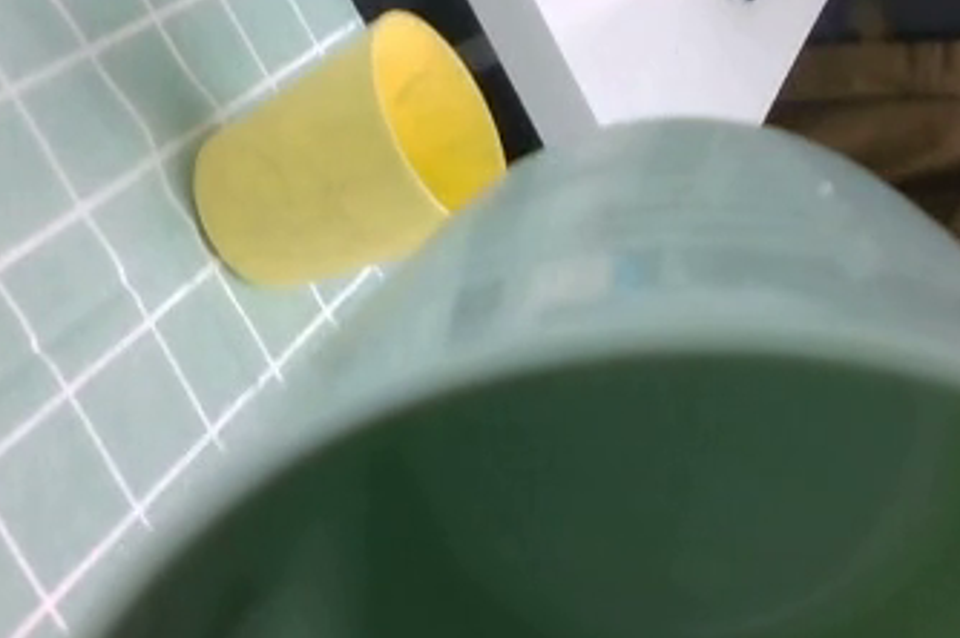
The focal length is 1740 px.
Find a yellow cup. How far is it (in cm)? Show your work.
Pixel: (346, 150)
Opposite edges: (218, 254), (476, 81)
Size in the image = √((476 − 218)² + (254 − 81)²) = 311 px
Physical size ≈ 10.3 cm
Depth = focal length × physical size ÷ size in the image = 1740 × 10.3 ÷ 311 = 57.6 cm
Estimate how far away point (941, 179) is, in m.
1.698
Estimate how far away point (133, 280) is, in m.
0.523
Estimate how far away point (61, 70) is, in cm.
53.2
